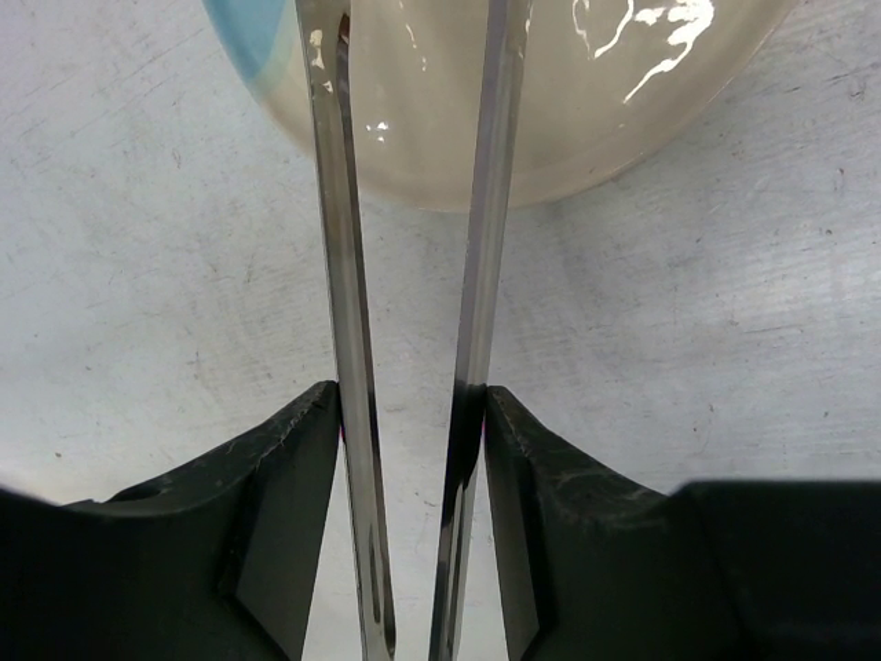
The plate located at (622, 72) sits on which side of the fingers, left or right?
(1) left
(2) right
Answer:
(2) right
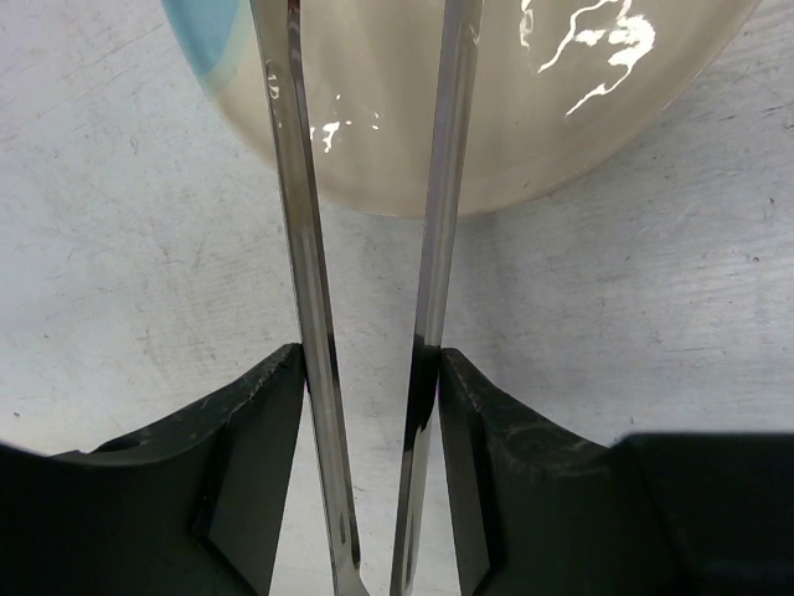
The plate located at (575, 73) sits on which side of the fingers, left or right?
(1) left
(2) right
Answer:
(2) right
